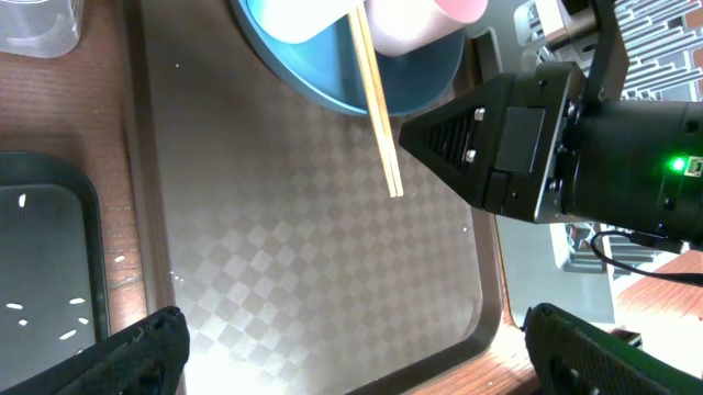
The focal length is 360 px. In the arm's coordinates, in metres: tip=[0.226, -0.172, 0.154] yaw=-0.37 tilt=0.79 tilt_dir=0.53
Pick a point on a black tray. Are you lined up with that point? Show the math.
Black tray: at (52, 261)
Going straight down, the gripper lands at: (218, 276)
Gap right in the picture ≈ -0.084 m
Gap up in the picture ≈ 0.010 m
Picture right, in the arm's axes = (cos(yaw), sin(yaw)) = (cos(-0.37), sin(-0.37)) = (0.932, -0.362)
Picture up, in the arm's axes = (-sin(yaw), cos(yaw)) = (0.362, 0.932)
Move = gap right × picture right + gap up × picture up = -0.084 × (0.932, -0.362) + 0.010 × (0.362, 0.932) = (-0.075, 0.040) m
New position = tip + move = (0.226, -0.172) + (-0.075, 0.040) = (0.151, -0.132) m
Length of the move = √((-0.075)² + 0.040²) = 0.085 m
Lined up (within 0.02 m)? 0.085 ≥ 0.02, so no
